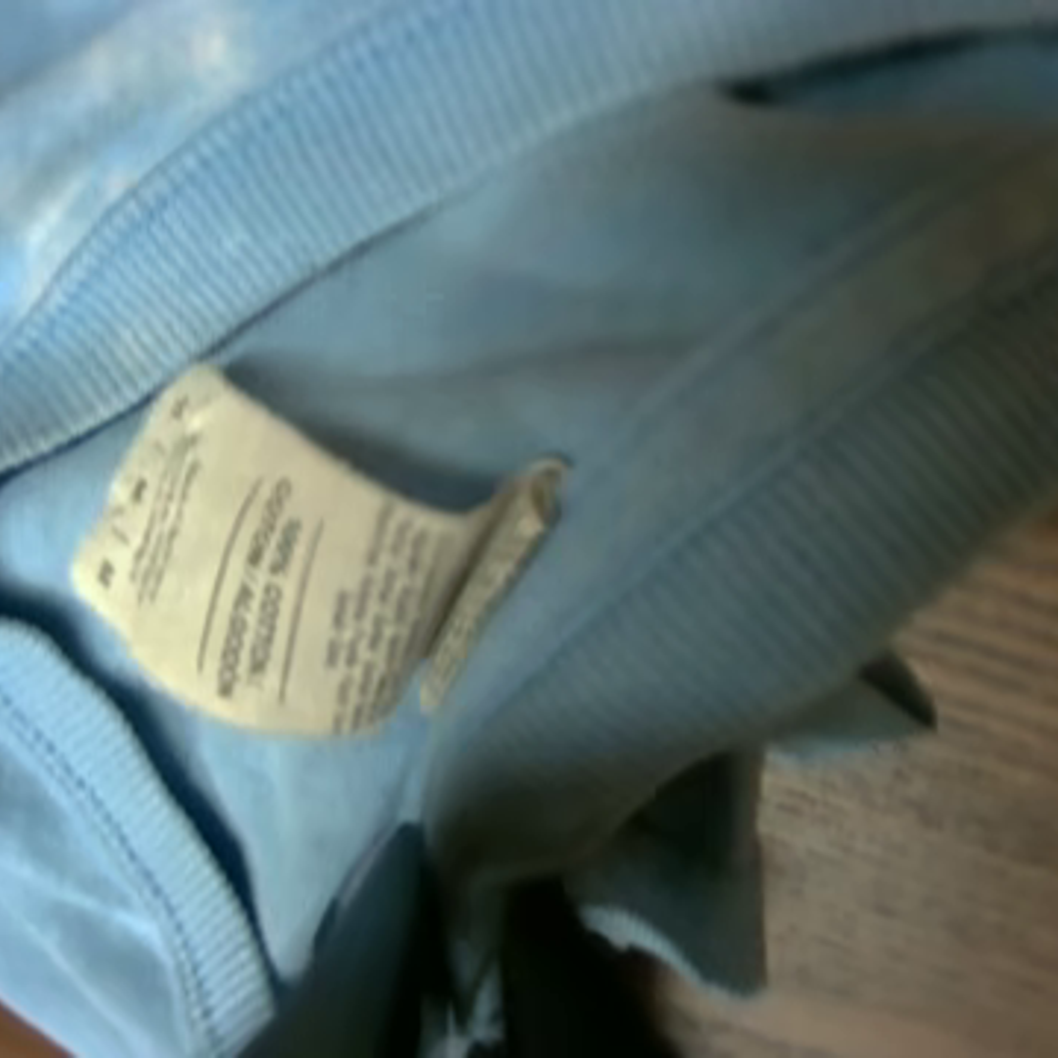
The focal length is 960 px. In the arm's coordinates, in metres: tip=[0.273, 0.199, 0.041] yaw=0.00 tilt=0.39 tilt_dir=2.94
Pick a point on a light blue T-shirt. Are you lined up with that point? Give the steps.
Light blue T-shirt: at (809, 268)
Where the gripper would land: (591, 653)
Error right in the picture ≈ 0.024 m
Error up in the picture ≈ 0.056 m
Picture right, in the arm's axes = (cos(yaw), sin(yaw)) = (cos(0.00), sin(0.00)) = (1.000, 0.000)
Picture up, in the arm's axes = (-sin(yaw), cos(yaw)) = (0.000, 1.000)
Move = error right · picture right + error up · picture up = 0.024 · (1.000, 0.000) + 0.056 · (0.000, 1.000) = (0.024, 0.056) m
Target = tip + move = (0.273, 0.199) + (0.024, 0.056) = (0.297, 0.255) m
Length of the move = √(0.024² + 0.056²) = 0.061 m
Lined up (within 0.02 m)? 0.061 ≥ 0.02, so no
